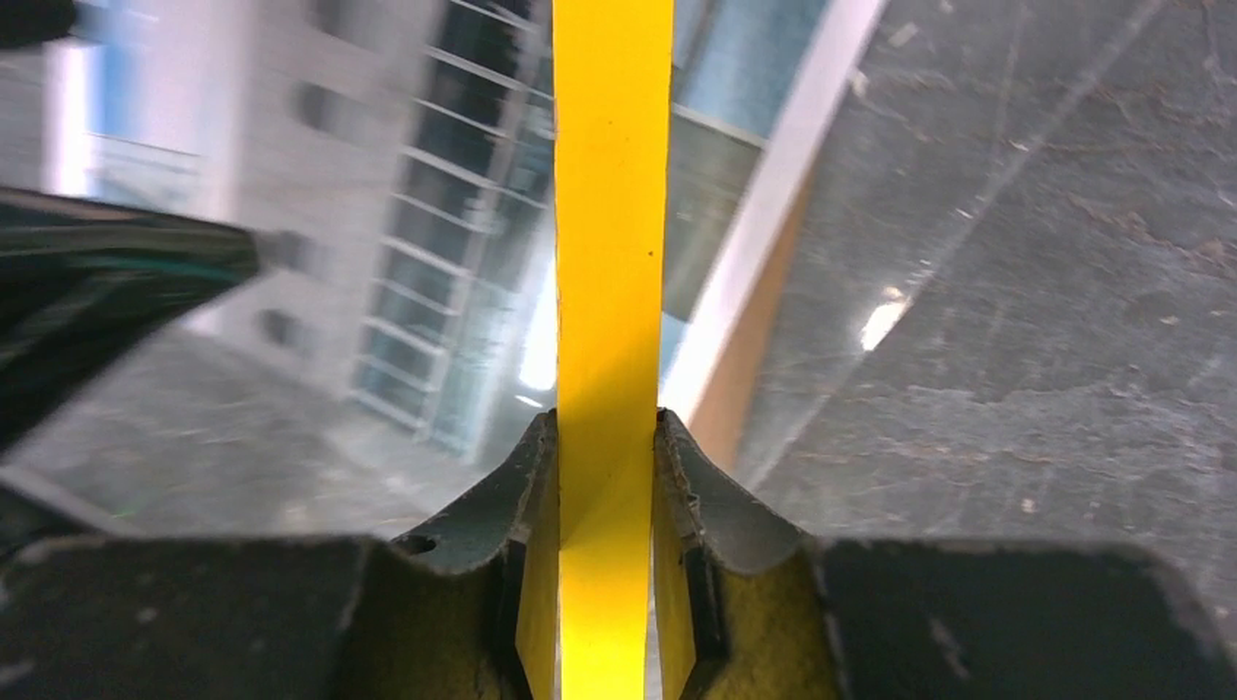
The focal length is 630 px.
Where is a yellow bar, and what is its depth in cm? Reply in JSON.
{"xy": [611, 35], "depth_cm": 10.5}
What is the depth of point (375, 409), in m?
0.28
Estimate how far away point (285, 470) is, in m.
0.31
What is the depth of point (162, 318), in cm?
13.8
